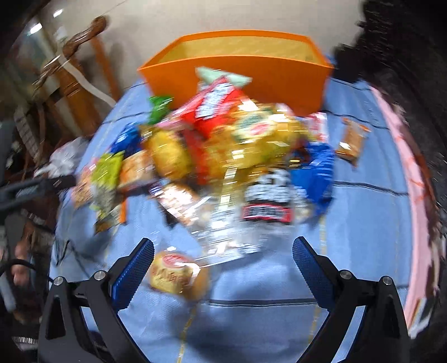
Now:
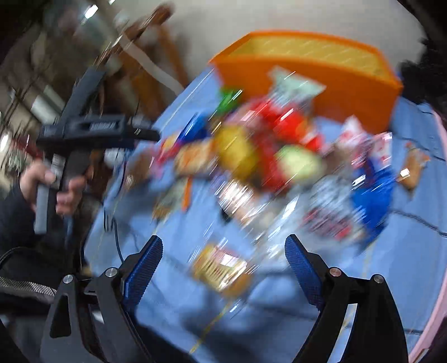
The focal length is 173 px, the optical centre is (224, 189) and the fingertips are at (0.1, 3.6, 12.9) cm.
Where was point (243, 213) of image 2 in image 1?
[183, 214]
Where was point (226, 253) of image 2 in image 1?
[177, 258]
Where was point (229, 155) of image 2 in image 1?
[161, 159]
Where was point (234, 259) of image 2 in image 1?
[187, 262]
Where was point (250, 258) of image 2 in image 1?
[202, 257]
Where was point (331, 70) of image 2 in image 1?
[260, 62]
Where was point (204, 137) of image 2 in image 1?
[138, 147]
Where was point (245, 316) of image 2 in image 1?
[216, 315]
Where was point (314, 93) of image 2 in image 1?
[242, 87]
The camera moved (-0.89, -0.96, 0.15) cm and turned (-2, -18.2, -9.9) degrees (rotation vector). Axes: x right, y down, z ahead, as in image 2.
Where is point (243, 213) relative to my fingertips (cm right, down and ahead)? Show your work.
Same point in image 1: (183, 214)
Lens distortion: small
Corrected for the turn = (183, 214) rotated by (2, 18.2, 9.9) degrees = (235, 205)
Parallax in x = 235 - 243 = -8 px, too small to triangulate
Depth ≈ 19.8 cm
Right of the camera = (x - centre x) × depth / focal length = (243 - 224) × 19.8 / 173 = 2.2 cm
Down from the camera = (y - centre y) × depth / focal length = (213 - 189) × 19.8 / 173 = 2.7 cm
Offset = (right, down, depth) - fingertips = (2.2, 2.7, 19.8) - (0.1, 3.6, 12.9) = (2.1, -0.9, 6.9) cm
Between the fingers? no
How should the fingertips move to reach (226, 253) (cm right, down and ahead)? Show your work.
Same point in image 1: (177, 258)
Lens distortion: too large to triangulate
Depth ≈ 21.3 cm
Right of the camera ≈ 0.3 cm
Down from the camera ≈ 8.2 cm
Offset = (right, down, depth) - fingertips = (0.3, 8.2, 21.3) - (0.1, 3.6, 12.9) = (0.2, 4.6, 8.4) cm
Between the fingers? no
